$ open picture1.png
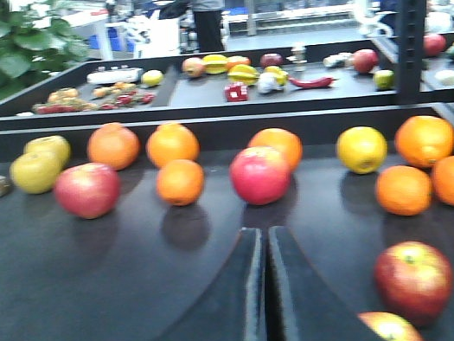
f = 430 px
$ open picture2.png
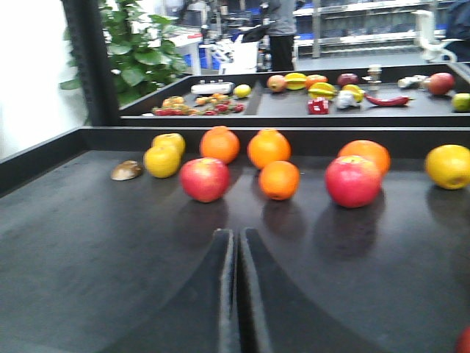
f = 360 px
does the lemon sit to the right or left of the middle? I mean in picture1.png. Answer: right
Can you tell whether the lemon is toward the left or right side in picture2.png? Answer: left
